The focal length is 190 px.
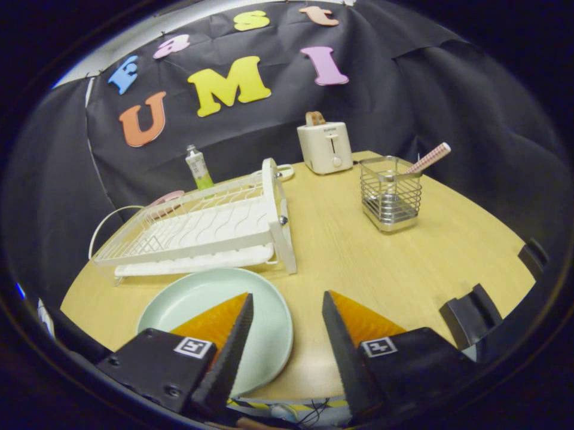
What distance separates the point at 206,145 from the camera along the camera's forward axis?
761mm

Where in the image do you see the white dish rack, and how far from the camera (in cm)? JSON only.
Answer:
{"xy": [202, 230], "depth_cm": 38.4}

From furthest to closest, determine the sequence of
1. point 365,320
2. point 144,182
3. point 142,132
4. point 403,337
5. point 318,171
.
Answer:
1. point 144,182
2. point 142,132
3. point 318,171
4. point 365,320
5. point 403,337

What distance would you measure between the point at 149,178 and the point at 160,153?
0.169m

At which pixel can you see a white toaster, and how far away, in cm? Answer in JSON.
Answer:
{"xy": [326, 147], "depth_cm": 49.5}

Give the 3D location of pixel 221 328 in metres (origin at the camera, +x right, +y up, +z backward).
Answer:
(-0.039, -0.075, -0.088)

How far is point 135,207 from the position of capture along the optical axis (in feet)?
2.740

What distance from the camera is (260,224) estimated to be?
0.360m

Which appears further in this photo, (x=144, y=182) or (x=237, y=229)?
(x=144, y=182)

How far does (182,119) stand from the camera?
684 millimetres

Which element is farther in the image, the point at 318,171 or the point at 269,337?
the point at 318,171

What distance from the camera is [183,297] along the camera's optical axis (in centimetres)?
21.9

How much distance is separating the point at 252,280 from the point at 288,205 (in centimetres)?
25.0

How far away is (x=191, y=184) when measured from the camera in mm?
839

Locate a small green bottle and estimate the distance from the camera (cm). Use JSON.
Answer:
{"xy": [198, 167], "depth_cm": 58.7}

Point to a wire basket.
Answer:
[390,194]

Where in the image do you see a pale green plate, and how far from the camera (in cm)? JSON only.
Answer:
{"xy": [262, 317], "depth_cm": 17.4}

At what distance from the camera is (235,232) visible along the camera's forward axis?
353 mm

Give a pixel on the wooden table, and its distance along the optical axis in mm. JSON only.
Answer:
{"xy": [382, 269], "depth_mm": 202}

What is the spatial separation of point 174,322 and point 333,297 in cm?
21.3

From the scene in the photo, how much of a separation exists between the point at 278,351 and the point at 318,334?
4.4cm

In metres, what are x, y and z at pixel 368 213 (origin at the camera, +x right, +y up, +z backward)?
(0.138, 0.004, -0.306)

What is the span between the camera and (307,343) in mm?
140
